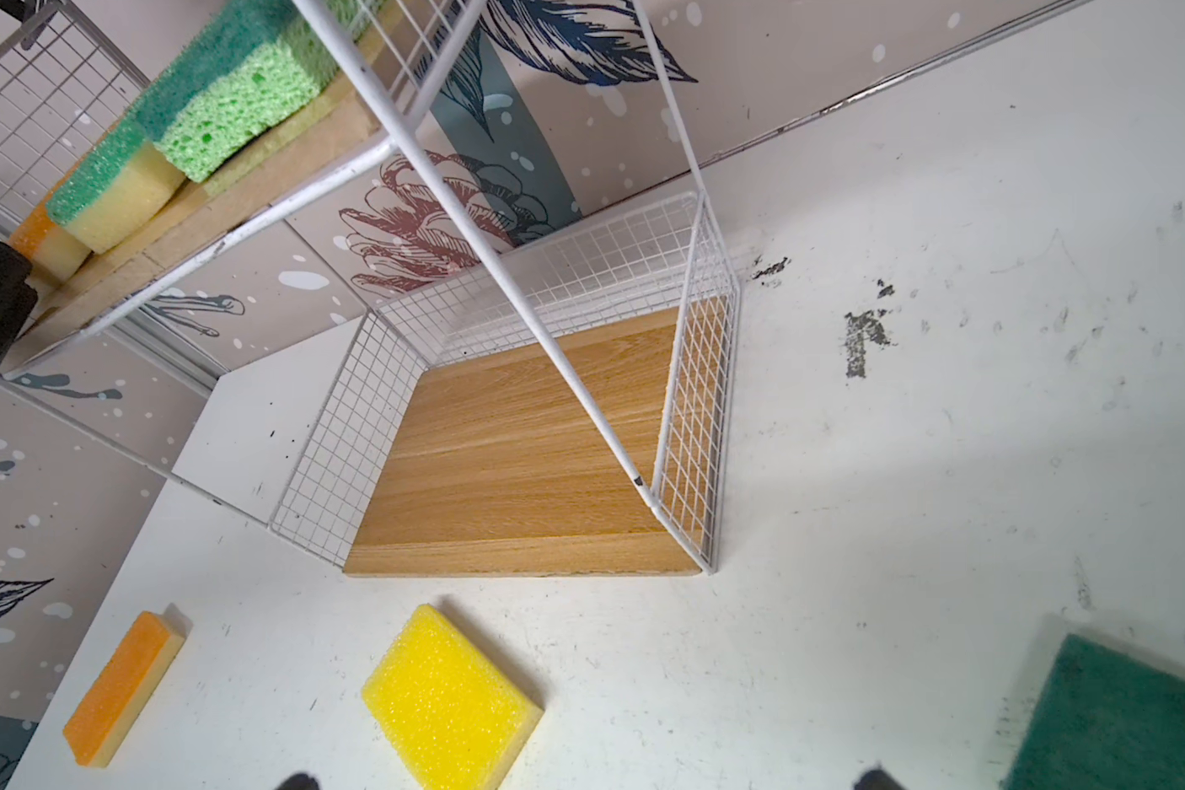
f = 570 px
Straight-line distance, the orange sponge located at x=109, y=709 to the yellow sponge located at x=457, y=720: 41.0 cm.
The picture puts the yellow sponge located at x=457, y=720 at a depth of 32.3 cm.
Measured across, the yellow sponge located at x=457, y=720 comes to 7.3 cm.
The camera's distance to the orange sponge located at x=109, y=709 comes out to 51.1 cm.
